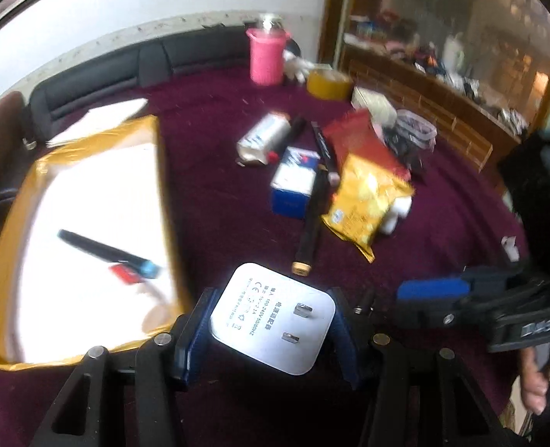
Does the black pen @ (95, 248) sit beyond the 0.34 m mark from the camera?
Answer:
No.
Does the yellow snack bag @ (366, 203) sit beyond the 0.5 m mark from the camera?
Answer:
No.
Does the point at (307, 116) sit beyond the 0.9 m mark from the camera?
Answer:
No.
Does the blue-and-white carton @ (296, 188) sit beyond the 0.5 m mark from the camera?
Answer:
No.
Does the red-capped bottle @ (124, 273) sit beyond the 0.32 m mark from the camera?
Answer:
No.
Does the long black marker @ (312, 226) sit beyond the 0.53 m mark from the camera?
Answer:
No.
